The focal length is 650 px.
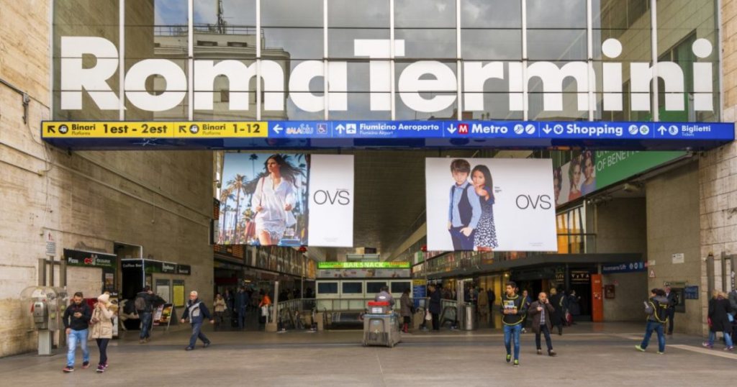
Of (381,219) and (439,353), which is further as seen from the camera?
(381,219)

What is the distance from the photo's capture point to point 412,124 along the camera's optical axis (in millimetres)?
16781

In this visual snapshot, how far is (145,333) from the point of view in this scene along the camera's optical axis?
18047 millimetres

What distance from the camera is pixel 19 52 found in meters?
15.2

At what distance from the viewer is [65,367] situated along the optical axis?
40.8 feet

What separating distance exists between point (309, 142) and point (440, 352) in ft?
20.7

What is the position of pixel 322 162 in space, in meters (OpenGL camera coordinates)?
(-1.26, 0.85, -18.08)

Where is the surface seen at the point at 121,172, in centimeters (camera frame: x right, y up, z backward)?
(-765, 63, -2022)

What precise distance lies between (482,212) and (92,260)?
35.3 feet

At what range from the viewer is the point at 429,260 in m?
70.6

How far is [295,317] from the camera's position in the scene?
24.1 metres

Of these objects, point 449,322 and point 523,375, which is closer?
point 523,375

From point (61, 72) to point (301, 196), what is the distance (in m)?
6.95

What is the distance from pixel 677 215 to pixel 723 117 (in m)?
3.85

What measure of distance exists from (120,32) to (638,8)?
47.5 feet

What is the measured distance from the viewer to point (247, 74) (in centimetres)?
1734

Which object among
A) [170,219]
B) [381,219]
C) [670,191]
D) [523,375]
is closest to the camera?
[523,375]

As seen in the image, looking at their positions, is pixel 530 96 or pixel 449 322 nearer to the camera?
pixel 530 96

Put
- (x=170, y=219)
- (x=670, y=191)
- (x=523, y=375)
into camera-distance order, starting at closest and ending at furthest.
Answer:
(x=523, y=375), (x=670, y=191), (x=170, y=219)

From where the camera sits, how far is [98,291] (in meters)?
18.2

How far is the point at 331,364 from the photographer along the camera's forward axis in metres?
13.1

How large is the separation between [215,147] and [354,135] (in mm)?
3793

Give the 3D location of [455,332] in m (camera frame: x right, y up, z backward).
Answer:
(2.78, -4.46, -20.94)
